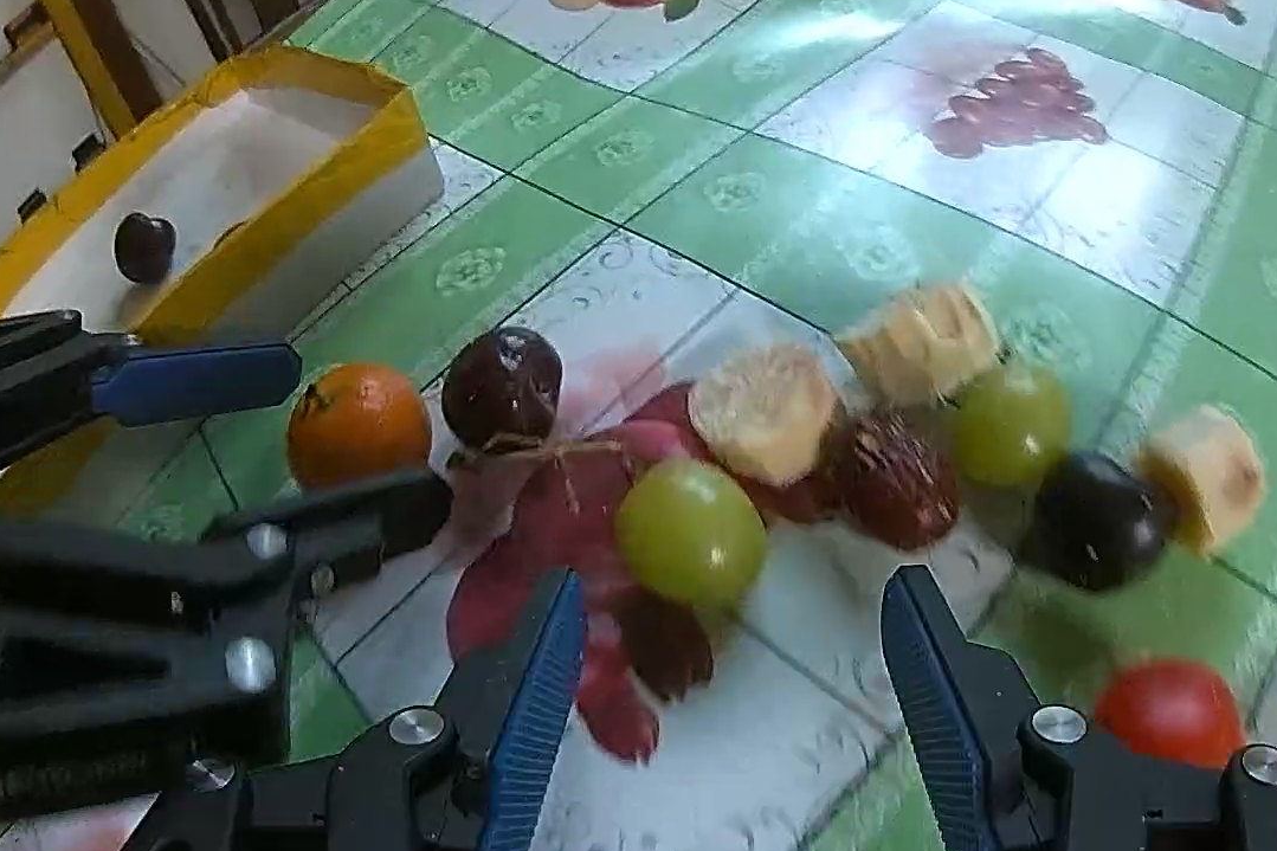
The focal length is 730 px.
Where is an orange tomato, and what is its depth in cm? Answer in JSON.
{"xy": [358, 421], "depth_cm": 14.4}
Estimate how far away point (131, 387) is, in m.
0.130
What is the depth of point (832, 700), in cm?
12.5
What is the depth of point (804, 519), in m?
0.148
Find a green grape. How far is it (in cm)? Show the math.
Location: (692, 540)
Opposite edges: (624, 498), (762, 567)
Apparent size = √((762 − 624)² + (567 − 498)²) = 154 px
Real size ≈ 2.8 cm
Distance = focal length × real size / apparent size = 730 × 2.8 / 154 = 13.3 cm
